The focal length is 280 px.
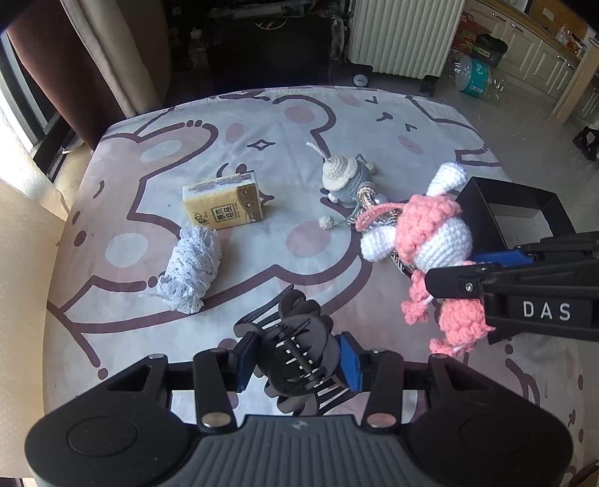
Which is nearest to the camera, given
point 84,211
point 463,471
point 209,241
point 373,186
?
point 463,471

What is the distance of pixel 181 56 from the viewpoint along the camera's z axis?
1.913 feet

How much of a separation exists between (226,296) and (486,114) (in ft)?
3.766

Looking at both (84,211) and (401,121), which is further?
(401,121)

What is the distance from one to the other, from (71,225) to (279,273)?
0.321 m

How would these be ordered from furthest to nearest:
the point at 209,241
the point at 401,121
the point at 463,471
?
the point at 401,121 → the point at 209,241 → the point at 463,471

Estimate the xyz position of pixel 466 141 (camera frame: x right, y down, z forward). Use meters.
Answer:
(0.299, -0.236, 0.392)

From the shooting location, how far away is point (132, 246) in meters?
0.281

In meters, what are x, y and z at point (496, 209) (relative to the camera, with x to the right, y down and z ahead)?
(0.271, -0.089, 0.306)

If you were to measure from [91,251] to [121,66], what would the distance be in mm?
303

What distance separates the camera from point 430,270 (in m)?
0.157

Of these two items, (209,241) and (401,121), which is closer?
(209,241)

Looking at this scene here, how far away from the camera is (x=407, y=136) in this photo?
37.8 cm

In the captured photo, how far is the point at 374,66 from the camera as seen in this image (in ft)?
2.244

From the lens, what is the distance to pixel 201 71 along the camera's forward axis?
587mm

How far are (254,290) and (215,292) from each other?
0.122ft

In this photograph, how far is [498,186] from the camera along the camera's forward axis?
10.46 inches

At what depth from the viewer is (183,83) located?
640 millimetres

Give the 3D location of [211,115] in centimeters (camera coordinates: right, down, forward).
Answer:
(-13.6, -24.9, 37.3)

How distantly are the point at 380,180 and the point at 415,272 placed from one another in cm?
18.3

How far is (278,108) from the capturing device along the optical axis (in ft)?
1.262

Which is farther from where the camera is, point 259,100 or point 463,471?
point 259,100

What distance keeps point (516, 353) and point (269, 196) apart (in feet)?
1.119
